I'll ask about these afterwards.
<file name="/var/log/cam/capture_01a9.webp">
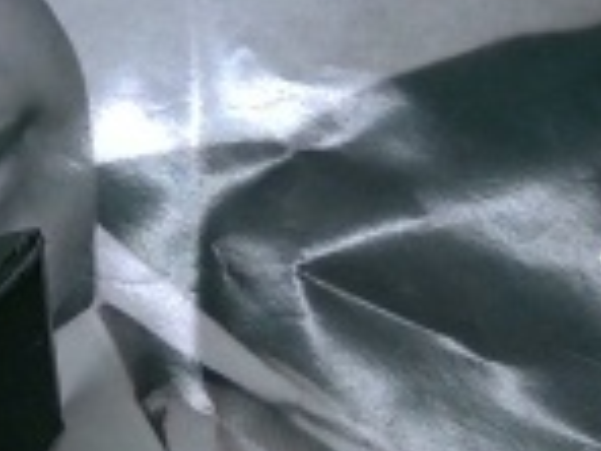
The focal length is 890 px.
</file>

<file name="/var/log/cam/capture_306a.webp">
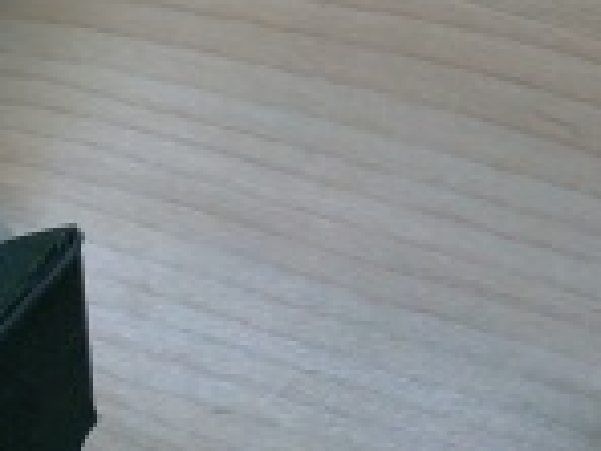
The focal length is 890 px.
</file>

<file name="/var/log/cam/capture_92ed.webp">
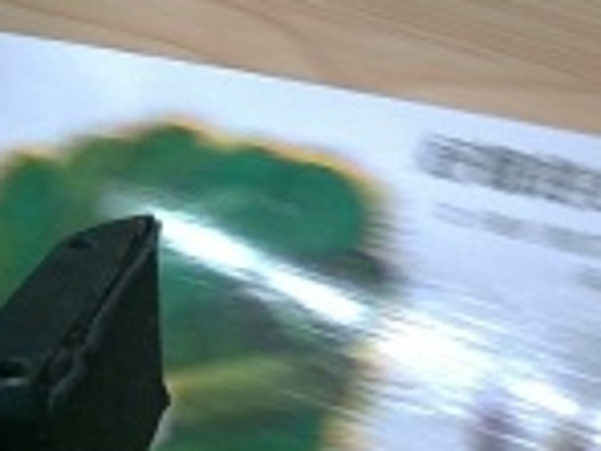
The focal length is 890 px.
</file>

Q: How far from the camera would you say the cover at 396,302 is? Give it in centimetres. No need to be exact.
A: 15
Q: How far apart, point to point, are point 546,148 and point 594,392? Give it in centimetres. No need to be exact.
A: 5
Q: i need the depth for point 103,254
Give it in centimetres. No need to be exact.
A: 9
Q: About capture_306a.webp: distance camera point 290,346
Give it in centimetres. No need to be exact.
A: 14
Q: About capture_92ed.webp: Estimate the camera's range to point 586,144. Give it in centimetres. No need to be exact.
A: 15
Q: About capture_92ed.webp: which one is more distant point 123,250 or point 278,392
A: point 278,392
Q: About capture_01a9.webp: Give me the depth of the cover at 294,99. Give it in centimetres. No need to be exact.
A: 12
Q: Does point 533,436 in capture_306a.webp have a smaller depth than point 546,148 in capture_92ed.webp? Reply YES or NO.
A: YES
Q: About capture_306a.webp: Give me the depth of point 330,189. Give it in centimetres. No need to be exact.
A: 15
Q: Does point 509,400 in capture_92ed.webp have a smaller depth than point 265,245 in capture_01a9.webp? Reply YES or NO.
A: NO
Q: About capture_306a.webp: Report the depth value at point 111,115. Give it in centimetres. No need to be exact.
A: 16
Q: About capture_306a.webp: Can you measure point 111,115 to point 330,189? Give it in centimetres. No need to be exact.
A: 4
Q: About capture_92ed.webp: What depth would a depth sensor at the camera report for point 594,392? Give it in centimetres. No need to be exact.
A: 13
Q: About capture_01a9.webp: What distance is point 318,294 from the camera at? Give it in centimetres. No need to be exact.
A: 9
